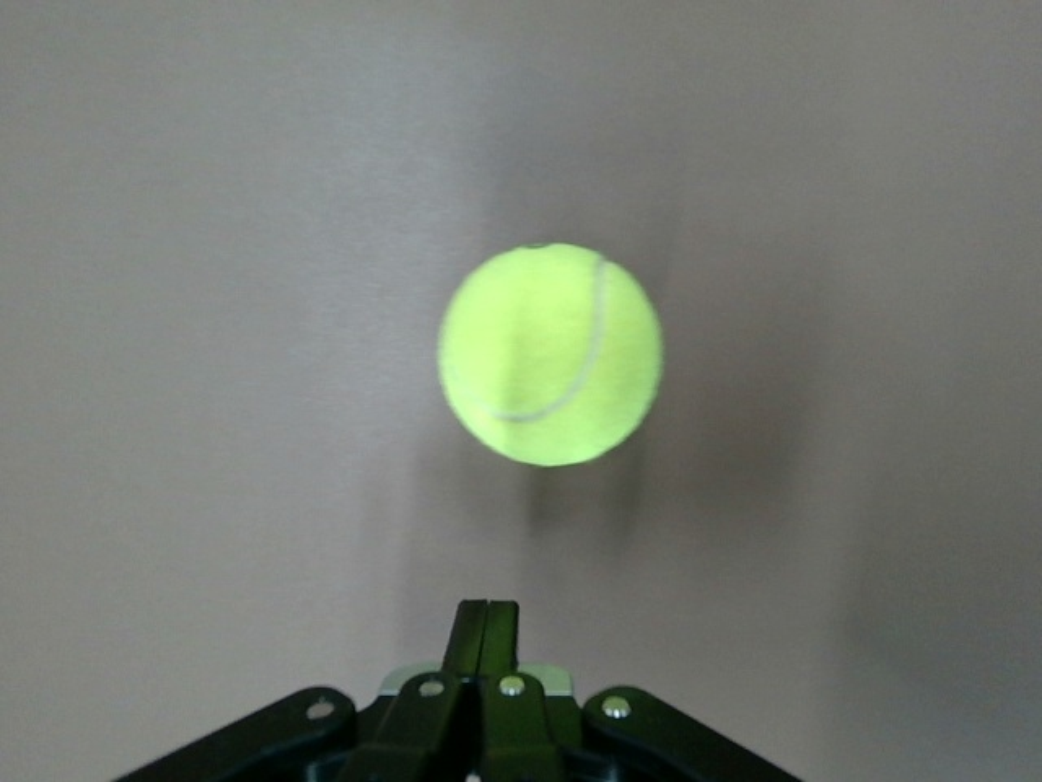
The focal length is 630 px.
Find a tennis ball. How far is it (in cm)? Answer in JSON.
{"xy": [551, 334], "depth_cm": 17.7}
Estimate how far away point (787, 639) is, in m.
0.23
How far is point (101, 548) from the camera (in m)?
0.22
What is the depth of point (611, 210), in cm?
21.0
